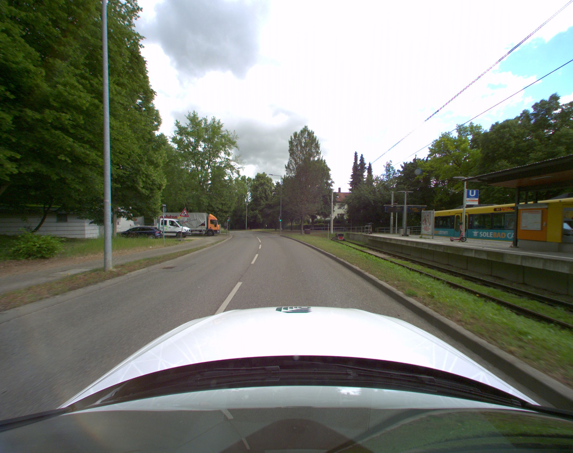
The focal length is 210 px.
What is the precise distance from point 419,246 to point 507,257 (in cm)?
522

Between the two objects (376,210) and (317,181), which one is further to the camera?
(376,210)

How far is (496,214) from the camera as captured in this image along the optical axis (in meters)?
17.7

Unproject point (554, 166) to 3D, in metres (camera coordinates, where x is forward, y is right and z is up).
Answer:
(7.56, 9.33, 2.03)

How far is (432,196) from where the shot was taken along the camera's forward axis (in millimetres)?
38425

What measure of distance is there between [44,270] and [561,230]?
18.4 meters

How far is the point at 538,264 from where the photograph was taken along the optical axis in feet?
21.5

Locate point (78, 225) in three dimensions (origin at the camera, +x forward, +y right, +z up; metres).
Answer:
(19.67, -19.48, -0.05)

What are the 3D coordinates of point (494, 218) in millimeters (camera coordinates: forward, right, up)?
(17099, 16298, 561)

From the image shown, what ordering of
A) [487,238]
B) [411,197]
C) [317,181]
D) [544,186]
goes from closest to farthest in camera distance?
[544,186]
[487,238]
[317,181]
[411,197]

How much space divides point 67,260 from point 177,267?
13.3 feet

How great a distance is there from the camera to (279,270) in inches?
293

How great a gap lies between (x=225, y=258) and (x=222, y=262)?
1.11 m

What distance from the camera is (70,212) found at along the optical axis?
15.9 meters

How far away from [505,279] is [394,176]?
3685 cm

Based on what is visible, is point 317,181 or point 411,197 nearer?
point 317,181

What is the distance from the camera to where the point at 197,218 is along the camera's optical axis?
106 feet

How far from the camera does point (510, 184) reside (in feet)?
32.5

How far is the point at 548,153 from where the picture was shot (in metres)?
19.3

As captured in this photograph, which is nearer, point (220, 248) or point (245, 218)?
point (220, 248)

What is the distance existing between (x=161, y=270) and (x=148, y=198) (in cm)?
926

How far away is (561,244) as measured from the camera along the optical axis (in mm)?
8376

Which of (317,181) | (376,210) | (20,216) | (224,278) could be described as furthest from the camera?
(376,210)
